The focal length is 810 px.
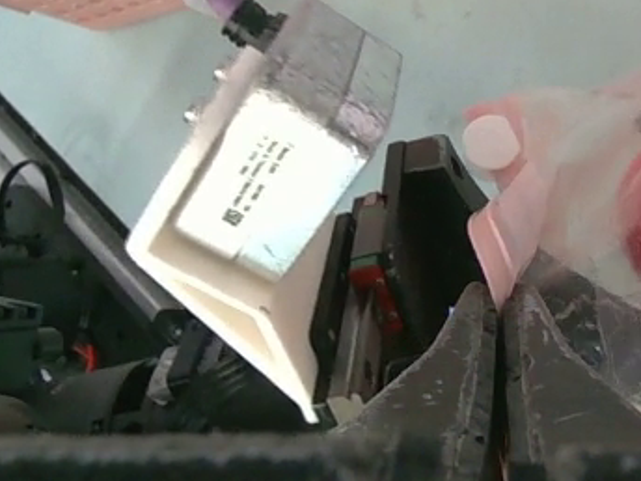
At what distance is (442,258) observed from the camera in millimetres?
209

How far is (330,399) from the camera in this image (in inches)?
6.53

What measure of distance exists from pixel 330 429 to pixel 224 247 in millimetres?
43

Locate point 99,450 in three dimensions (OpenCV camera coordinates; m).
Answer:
(-0.009, 0.009, 0.039)

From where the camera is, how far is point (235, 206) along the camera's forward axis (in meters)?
0.156

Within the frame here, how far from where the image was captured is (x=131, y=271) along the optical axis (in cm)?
51.7

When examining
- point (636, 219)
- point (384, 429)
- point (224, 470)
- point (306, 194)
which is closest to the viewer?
point (224, 470)

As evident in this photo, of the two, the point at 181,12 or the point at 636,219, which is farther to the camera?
the point at 181,12

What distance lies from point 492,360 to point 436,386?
0.013 m

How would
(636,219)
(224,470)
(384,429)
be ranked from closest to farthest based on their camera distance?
(224,470) < (384,429) < (636,219)

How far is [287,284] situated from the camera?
170 millimetres

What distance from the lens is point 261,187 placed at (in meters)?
0.153

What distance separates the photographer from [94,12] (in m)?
0.520

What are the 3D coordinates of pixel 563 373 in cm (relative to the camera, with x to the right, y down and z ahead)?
(3.0, 1.6, 9.5)

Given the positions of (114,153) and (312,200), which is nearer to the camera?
(312,200)

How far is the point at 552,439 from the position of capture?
0.253 feet

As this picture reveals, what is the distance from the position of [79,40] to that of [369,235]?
0.442 m

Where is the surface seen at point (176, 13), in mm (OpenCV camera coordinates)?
(-87, -142, 526)

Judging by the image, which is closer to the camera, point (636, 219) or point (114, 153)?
point (636, 219)

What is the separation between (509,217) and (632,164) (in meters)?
0.056

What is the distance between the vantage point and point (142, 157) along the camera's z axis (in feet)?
1.729

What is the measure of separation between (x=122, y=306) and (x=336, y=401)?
0.360m

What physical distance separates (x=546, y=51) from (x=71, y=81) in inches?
13.36
